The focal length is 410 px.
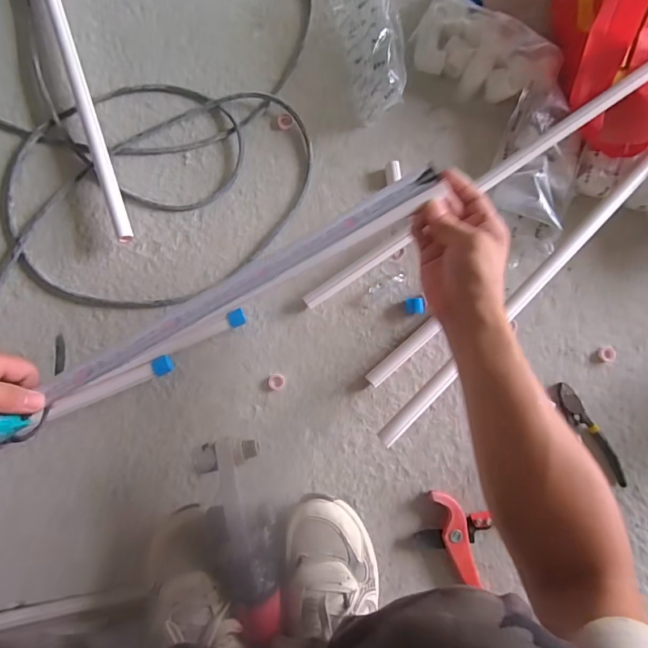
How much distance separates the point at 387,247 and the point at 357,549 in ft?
1.283

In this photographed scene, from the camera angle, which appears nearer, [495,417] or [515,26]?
[495,417]

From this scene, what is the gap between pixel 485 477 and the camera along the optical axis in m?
0.374

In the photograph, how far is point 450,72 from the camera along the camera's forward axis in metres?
0.590

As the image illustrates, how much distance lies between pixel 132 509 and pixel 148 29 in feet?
2.195

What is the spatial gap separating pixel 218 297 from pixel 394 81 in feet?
1.176

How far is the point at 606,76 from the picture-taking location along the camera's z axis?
0.531m

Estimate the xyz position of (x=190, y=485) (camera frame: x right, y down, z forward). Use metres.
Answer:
(-0.178, 0.214, 0.551)

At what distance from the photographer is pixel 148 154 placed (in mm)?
574

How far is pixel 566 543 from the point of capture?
319mm

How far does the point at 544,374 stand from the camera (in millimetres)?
582

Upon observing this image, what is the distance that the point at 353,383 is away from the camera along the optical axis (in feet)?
1.866

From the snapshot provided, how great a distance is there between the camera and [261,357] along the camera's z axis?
568mm

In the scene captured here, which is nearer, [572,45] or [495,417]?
[495,417]

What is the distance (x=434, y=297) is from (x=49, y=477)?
0.536 meters

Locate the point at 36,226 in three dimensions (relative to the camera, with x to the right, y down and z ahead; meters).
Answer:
(-0.388, -0.131, 0.558)

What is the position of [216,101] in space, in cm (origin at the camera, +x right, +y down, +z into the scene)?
(-15.1, -31.2, 57.8)

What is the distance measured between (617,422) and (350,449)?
0.376 metres

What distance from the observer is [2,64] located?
57.0 cm

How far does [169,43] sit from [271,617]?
0.761 m
